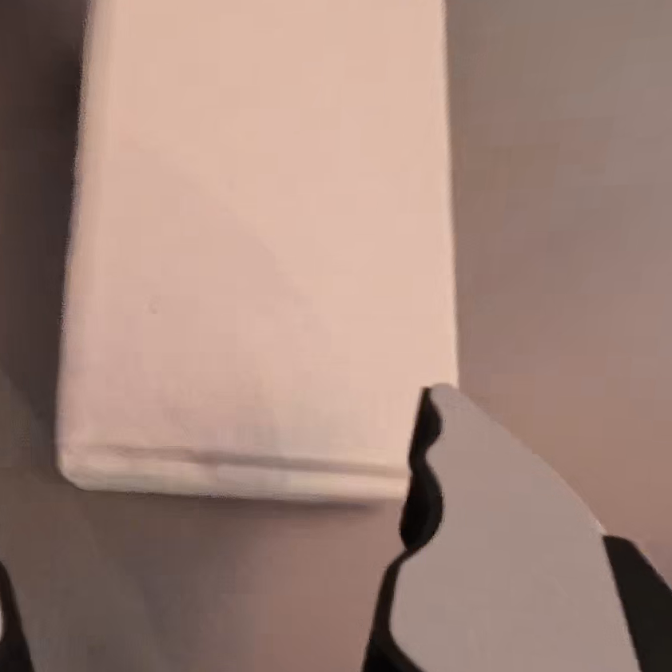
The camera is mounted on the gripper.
> Estimate the camera's range to the point at (332, 475). Use centimeters. Round it. Don't use digits.
Sixteen centimetres.
> Estimate the camera's range to the point at (69, 559). Use centimeters. Round it. Don't use digits.
Eighteen centimetres.
> Estimate the camera's range to the point at (227, 97). Use centimeters. Round it. Don't use digits.
Nineteen centimetres.
> Estimate the camera's range to the point at (641, 624). Use centimeters. Round it. Don't use digits.
Eight centimetres.
> Estimate the camera's range to the point at (9, 149). Use centimeters. Round it. Don't use digits.
Twenty-two centimetres.
> Between the point at (69, 559) and the point at (641, 624), what's the distance? Use centimeters. Round it. Don't use digits.
Sixteen centimetres.
> What's the straight distance from the point at (9, 149) over to the point at (227, 97)? Use centimeters. Round it. Don't use digits.
Nine centimetres.
